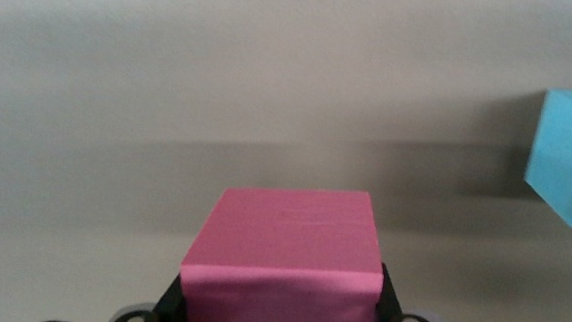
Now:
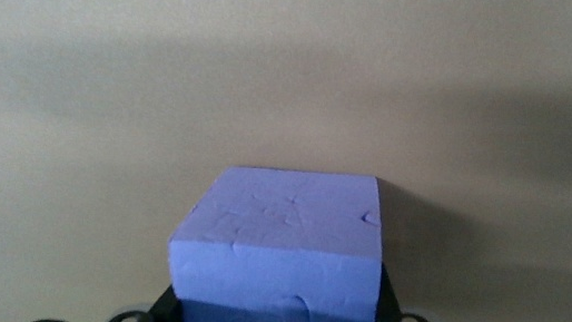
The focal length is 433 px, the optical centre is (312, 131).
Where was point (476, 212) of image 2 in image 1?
out of view
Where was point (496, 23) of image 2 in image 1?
[391, 266]
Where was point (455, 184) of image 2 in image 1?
out of view
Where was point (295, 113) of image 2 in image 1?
hidden
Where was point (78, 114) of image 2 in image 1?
hidden
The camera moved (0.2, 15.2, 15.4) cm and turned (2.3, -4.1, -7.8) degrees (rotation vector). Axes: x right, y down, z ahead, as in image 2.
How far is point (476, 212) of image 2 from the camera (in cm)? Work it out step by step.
In image 1: out of view, so can't triangulate
Estimated depth ≈ 16.1 cm
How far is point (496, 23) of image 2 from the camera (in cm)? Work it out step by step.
In image 1: (391, 266)
Lens distortion: small
Corrected for the turn = (391, 266) rotated by (-2.3, 4.1, 7.8) degrees = (404, 299)
Parallax in y = 299 - 23 = 276 px
Pixels from centre = 299 - 131 = 168 px
Depth = (focal length * move down - pixels from centre * move ahead) / parallax = (433 * 15.2 - 168 * 15.4) / 276 = (6581.6 - 2587.2) / 276 = 3994.4 / 276 = 14.5 cm
